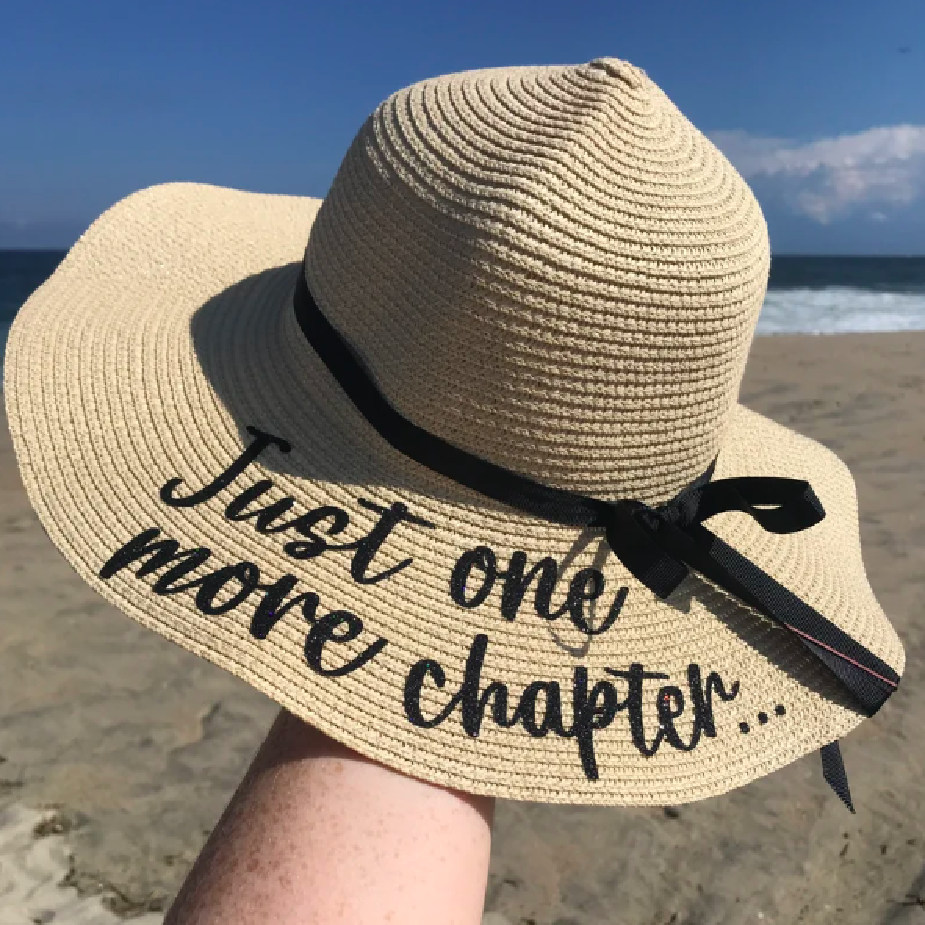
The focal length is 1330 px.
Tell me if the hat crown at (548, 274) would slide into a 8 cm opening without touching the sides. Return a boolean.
False
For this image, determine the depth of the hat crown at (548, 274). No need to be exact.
19 in or so.
